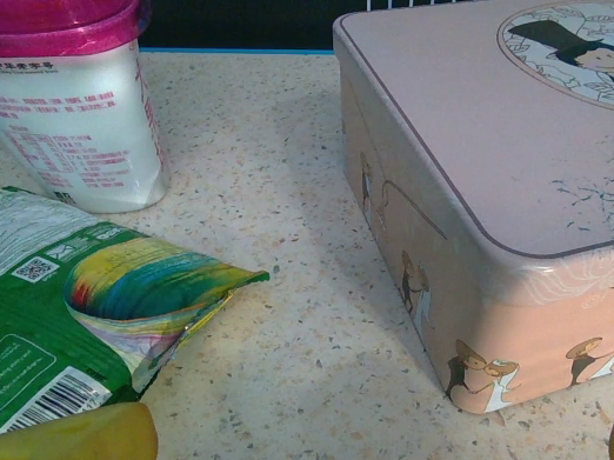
**If I poke the pink-capped white bottle at (74, 99) on its left side, will it slide toward the centre of the photo?
a. no b. yes**
b. yes

**Within the frame, could more equal-width items be lined up side by side to the left of the green snack packet at (80, 322) than to its right?
a. yes b. no**
b. no

